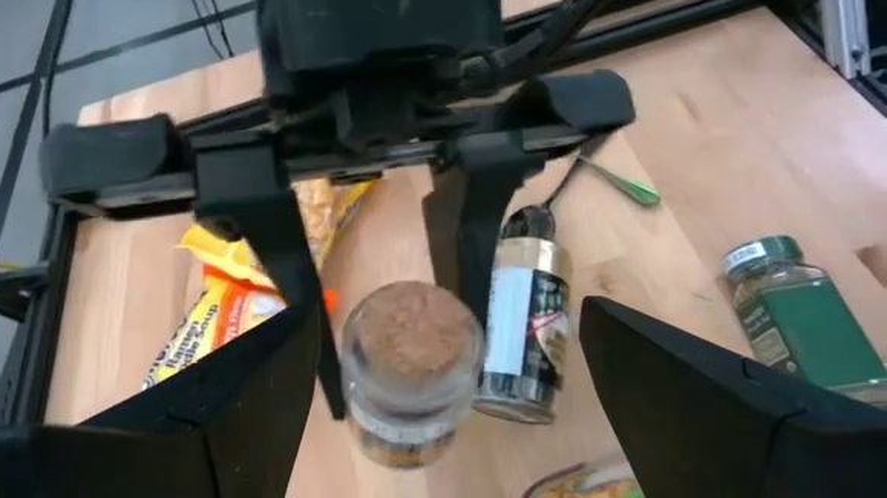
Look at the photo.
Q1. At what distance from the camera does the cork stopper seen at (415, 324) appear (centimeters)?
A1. It's about 13 centimeters away.

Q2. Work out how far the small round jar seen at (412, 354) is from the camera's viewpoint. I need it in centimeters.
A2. Somewhere near 13 centimeters.

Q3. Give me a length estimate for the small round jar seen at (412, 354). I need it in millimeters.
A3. Roughly 53 millimeters at its longest.

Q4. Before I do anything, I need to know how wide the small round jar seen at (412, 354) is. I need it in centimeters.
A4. I'd put it at 4 centimeters.

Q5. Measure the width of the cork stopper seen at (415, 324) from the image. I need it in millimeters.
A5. Close to 30 millimeters.

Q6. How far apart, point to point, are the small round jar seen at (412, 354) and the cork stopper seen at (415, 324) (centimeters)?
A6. It comes to 1 centimeter.

